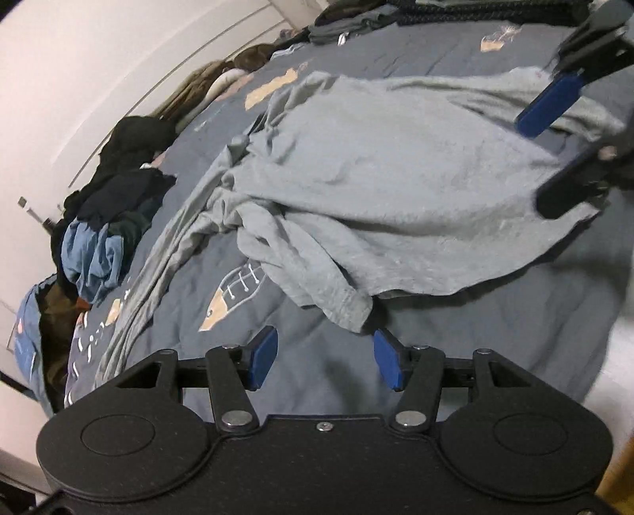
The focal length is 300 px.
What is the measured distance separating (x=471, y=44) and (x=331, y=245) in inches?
16.70

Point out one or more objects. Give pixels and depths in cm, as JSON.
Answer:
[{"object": "crumpled light grey long-sleeved garment", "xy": [396, 190], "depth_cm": 23.0}, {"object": "grey cuff", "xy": [349, 312], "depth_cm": 17.6}, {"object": "blue-grey bed cover", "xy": [515, 329], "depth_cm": 12.9}]

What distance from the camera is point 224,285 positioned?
0.281 m

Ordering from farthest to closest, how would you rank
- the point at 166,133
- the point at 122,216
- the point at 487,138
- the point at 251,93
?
the point at 166,133 > the point at 251,93 > the point at 122,216 > the point at 487,138

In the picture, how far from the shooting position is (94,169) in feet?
4.137

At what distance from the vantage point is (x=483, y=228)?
16.8cm

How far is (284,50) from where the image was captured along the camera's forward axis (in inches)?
40.35

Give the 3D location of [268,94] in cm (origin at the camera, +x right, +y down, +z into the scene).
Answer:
(-15.2, -45.9, 71.7)

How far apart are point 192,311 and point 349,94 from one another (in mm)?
366

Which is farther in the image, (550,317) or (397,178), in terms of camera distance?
(397,178)

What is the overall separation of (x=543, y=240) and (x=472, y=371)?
10.4cm

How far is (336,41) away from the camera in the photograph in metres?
0.745

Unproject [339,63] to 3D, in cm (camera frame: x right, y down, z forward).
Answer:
(3.5, -44.7, 56.6)

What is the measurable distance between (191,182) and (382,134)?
1.482 feet

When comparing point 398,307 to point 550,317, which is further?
point 398,307

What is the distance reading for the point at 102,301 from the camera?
1.722 ft

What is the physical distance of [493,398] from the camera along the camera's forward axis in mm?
61

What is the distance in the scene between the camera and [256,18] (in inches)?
51.70
